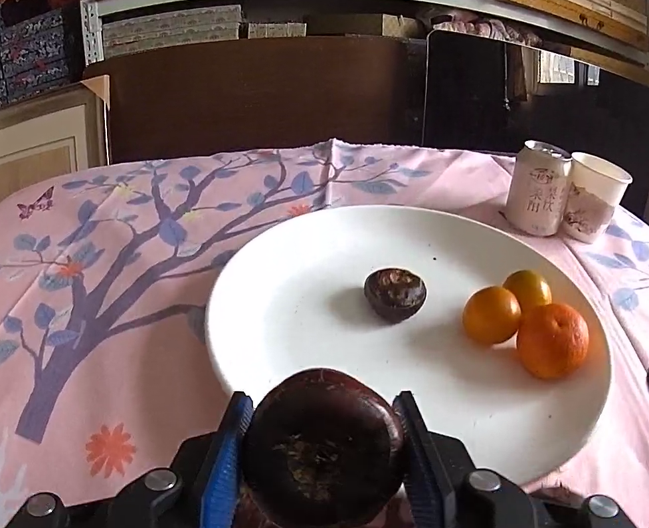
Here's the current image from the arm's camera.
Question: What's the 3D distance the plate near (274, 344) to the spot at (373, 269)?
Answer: 0.112 metres

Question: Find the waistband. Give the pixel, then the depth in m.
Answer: can't see any waistband

